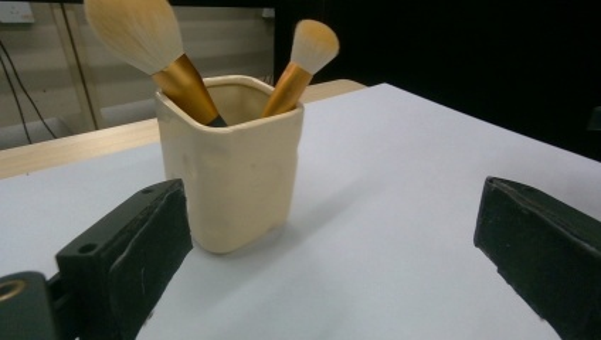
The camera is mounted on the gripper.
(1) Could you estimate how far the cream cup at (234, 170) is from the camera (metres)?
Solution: The cream cup at (234, 170) sits about 0.188 m away.
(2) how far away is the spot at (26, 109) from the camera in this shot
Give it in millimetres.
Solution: I'd estimate 1076 mm.
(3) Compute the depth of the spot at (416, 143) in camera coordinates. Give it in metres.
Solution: 0.432 m, roughly.
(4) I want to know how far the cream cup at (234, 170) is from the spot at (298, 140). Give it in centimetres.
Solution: I get 5.4 cm.
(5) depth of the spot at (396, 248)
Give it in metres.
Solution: Roughly 0.263 m from the viewpoint.
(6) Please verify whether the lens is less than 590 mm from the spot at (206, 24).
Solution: Nope
